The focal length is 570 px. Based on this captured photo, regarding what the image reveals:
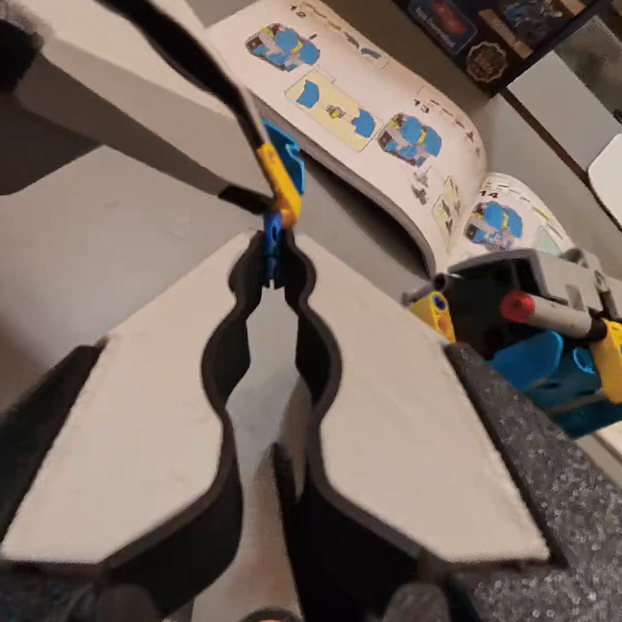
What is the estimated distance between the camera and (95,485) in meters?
0.071

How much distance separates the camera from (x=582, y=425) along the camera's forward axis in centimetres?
19.3

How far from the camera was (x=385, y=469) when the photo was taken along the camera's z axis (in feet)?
0.246

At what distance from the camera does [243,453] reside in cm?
20.9

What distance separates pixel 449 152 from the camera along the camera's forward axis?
1.142ft

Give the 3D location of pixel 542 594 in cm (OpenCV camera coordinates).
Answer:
(2.4, 3.0, 6.3)

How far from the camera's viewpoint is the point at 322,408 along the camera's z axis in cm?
9.4

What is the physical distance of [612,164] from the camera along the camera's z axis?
53.8 centimetres

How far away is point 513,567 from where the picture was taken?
0.216ft

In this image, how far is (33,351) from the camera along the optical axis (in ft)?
0.592
